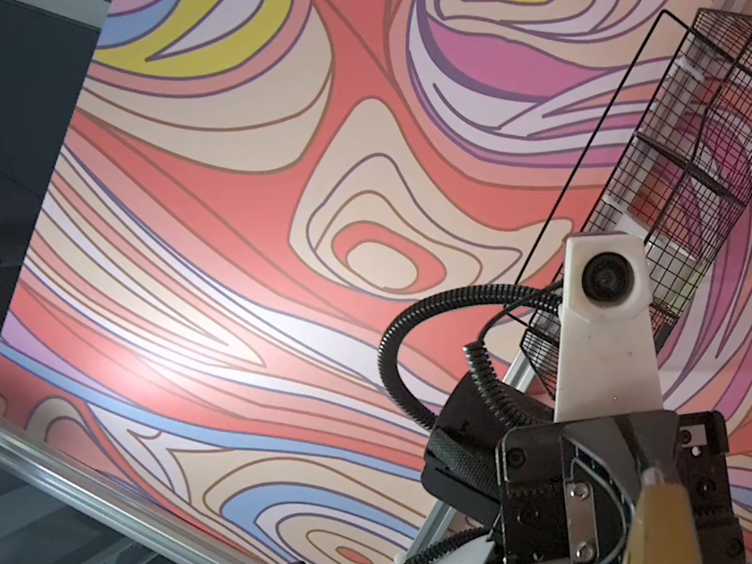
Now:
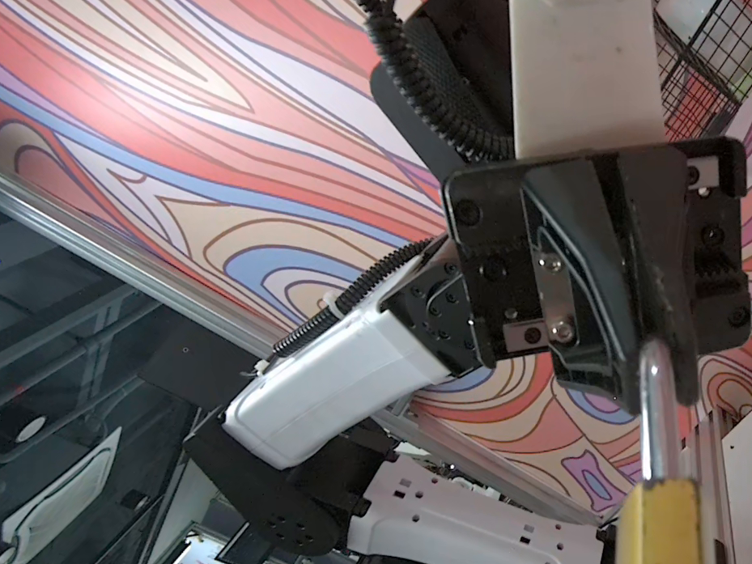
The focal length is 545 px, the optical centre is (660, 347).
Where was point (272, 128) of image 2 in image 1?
[281, 378]
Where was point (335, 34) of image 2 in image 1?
[343, 298]
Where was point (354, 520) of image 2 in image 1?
out of view
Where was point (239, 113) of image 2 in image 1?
[252, 369]
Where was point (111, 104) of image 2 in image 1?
[140, 373]
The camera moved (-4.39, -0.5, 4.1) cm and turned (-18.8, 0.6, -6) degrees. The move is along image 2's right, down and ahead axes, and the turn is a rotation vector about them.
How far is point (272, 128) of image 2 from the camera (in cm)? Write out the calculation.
Same point in image 1: (281, 378)
Lens distortion: small, but non-square pixels can throw off triangulation
Estimated depth ≈ 60.3 cm
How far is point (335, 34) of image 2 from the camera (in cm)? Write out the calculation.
Same point in image 1: (343, 298)
Lens distortion: small, but non-square pixels can throw off triangulation
Estimated depth ≈ 55.4 cm
